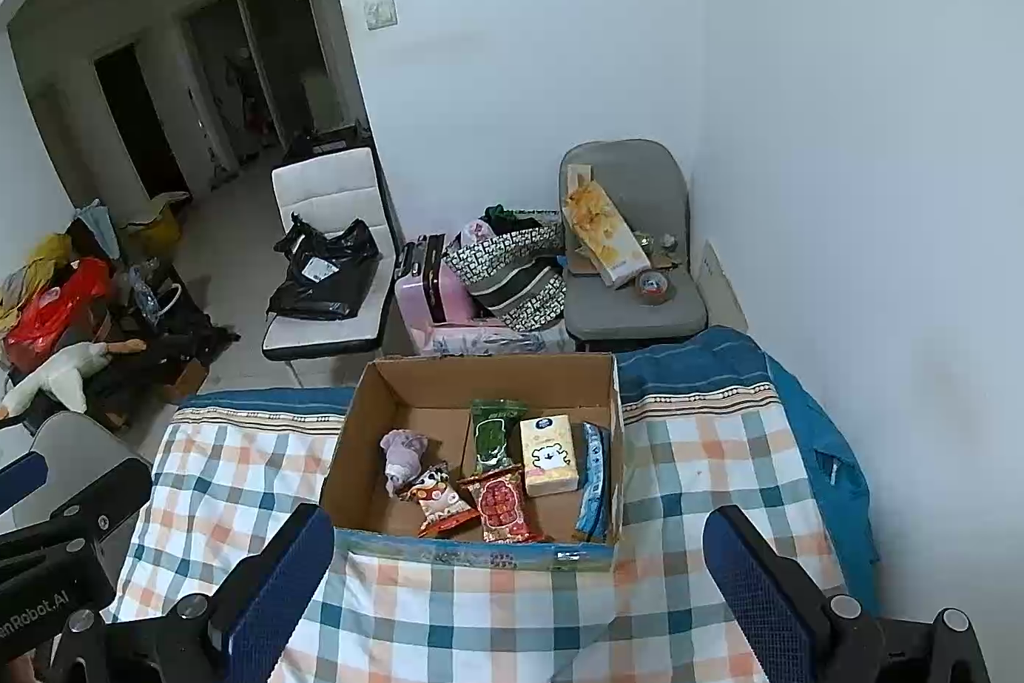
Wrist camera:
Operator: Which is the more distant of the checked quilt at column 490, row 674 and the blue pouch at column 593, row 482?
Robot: The blue pouch
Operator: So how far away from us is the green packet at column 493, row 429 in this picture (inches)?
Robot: 23.1 inches
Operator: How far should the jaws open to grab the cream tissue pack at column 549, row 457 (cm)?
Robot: 6.3 centimetres
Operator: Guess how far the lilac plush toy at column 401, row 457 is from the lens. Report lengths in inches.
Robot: 22.3 inches
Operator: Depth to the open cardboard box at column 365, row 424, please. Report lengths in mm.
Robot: 579 millimetres
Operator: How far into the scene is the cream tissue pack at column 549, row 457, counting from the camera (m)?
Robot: 0.541 metres
